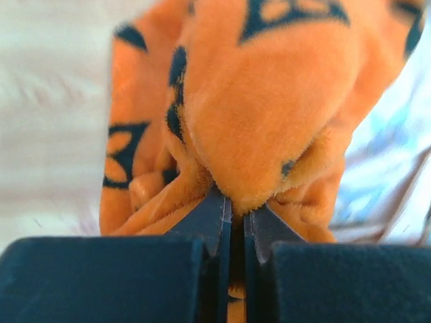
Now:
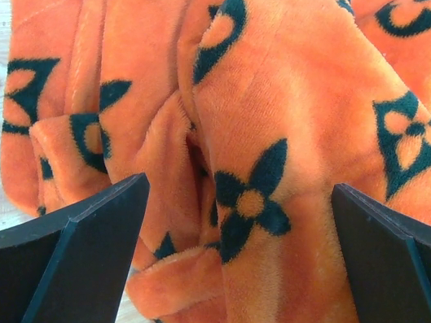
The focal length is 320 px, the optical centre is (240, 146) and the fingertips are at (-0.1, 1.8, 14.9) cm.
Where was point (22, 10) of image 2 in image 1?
[121, 79]
